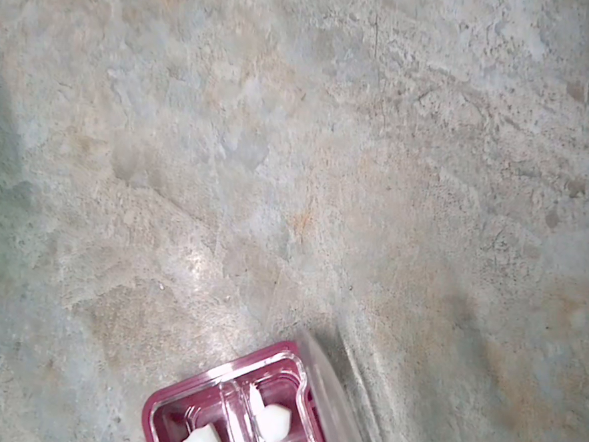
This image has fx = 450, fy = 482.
From the viewpoint of this photo, the surface at (435, 215) is 17 centimeters away.
From the viewpoint of this photo, the surface at (303, 397) is 16 centimeters away.
From the viewpoint of this photo, the surface at (23, 324) is 21 centimeters away.
From the viewpoint of this photo, the surface at (437, 360) is 16 centimeters away.
From the viewpoint of this photo, the surface at (397, 306) is 17 centimeters away.
From the viewpoint of this photo, the surface at (403, 285) is 17 centimeters away.
The surface at (82, 379) is at a depth of 20 centimeters.
